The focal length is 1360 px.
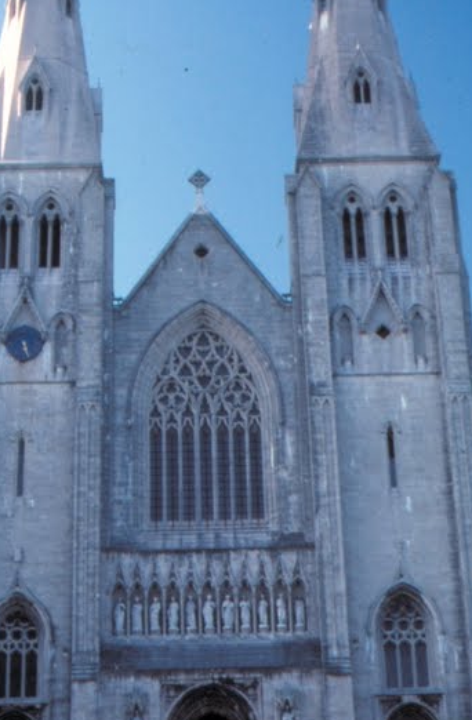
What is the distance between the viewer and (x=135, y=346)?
4039 centimetres

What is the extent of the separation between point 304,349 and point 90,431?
21.8ft

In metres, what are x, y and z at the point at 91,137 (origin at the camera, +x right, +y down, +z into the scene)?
(-4.61, -7.12, 43.58)

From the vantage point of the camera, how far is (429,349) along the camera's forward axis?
3989cm

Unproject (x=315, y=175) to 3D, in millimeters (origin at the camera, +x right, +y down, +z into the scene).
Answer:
(2455, -5702, 42255)

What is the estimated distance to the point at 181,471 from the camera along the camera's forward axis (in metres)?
39.1

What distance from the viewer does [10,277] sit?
4105 cm

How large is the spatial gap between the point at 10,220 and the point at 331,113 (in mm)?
10830

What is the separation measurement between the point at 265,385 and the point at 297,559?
557cm

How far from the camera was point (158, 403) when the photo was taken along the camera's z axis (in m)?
40.1

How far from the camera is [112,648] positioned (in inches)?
1419

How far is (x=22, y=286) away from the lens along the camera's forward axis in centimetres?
4074

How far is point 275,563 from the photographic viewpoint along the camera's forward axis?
1463 inches

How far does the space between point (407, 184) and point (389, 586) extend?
12903 mm

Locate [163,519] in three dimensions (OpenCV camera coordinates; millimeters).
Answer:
(-2044, 4494, 38442)

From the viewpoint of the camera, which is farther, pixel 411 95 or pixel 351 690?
pixel 411 95

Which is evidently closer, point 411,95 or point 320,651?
point 320,651

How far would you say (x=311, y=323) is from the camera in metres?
39.5

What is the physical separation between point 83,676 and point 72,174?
52.3 ft

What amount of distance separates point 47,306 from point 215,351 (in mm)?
5190

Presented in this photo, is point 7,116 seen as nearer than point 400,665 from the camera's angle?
No
